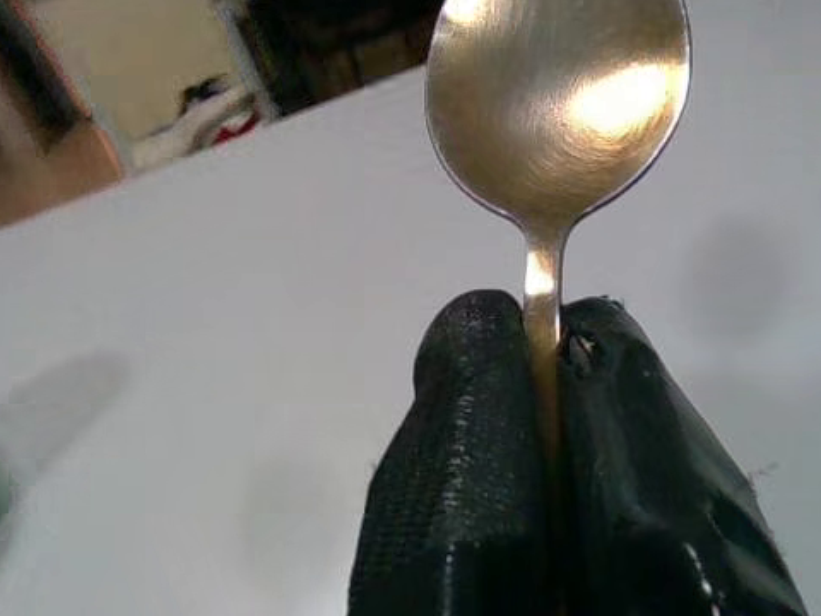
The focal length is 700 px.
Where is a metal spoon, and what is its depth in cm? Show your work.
Pixel: (558, 47)
Edge pixels: (426, 114), (624, 189)
Apparent size = √((624 - 426)² + (189 - 114)²) = 212 px
Physical size ≈ 3.6 cm
Distance from the camera = focal length · physical size / apparent size = 700 · 3.6 / 212 = 11.9 cm
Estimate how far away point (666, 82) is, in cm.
10.9
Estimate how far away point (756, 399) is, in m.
0.25
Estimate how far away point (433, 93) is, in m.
0.12
